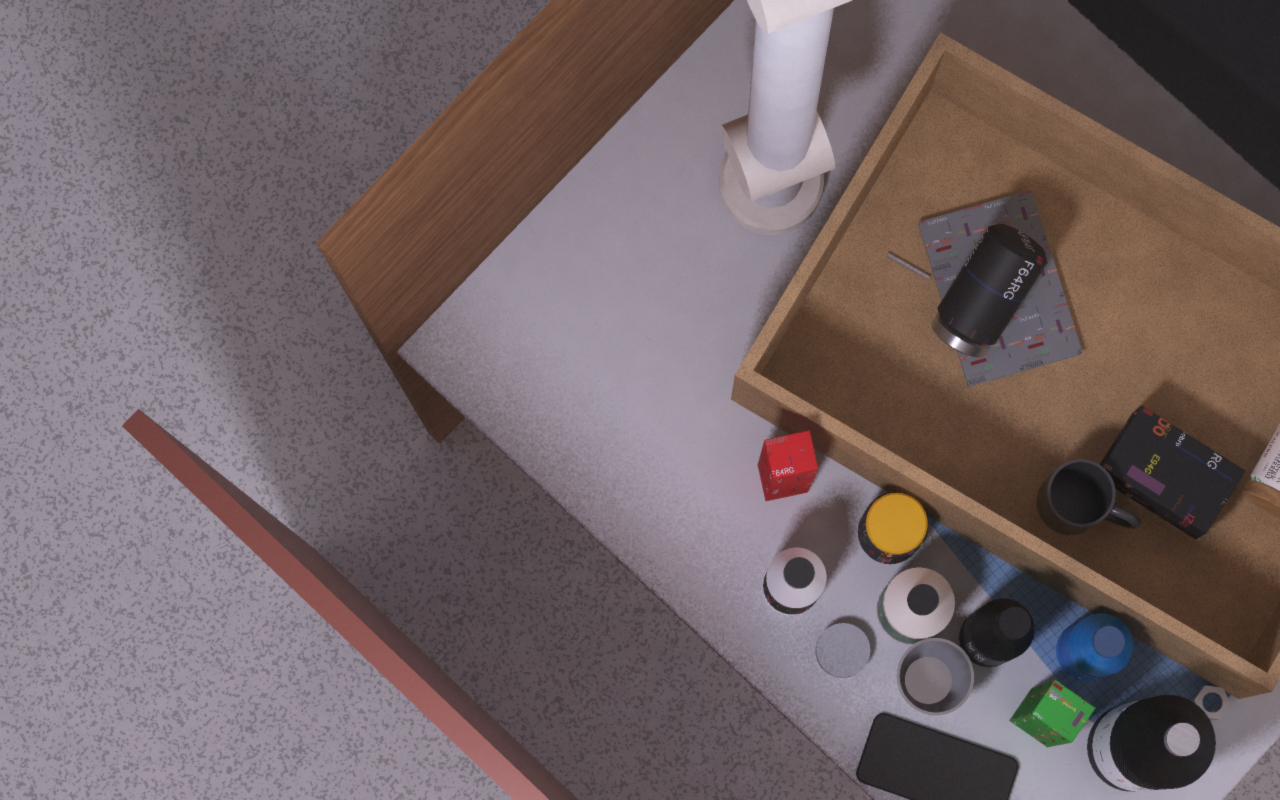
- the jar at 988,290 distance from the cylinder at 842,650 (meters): 0.4
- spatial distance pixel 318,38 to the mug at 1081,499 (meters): 1.3
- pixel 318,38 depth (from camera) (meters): 3.9
